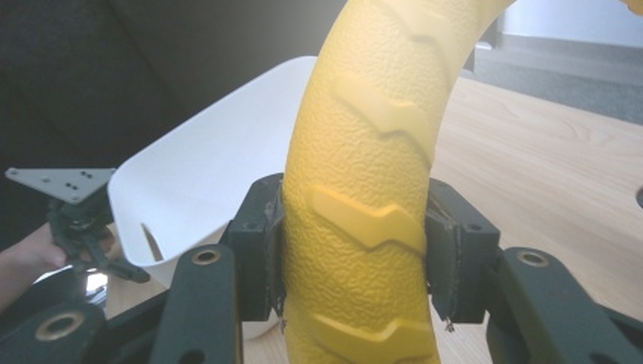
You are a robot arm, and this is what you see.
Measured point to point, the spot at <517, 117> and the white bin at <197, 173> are 15.5 inches apart.
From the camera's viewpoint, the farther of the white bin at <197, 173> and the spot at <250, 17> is the spot at <250, 17>.
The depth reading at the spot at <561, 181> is 12.8 inches.
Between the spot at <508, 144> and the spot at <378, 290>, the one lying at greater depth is the spot at <508, 144>.
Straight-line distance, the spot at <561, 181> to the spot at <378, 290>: 13.3 inches.
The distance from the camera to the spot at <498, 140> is 15.4 inches.
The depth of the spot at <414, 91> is 3.0 inches.
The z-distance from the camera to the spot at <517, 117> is 16.1 inches.
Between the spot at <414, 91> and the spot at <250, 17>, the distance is 54.8 inches.
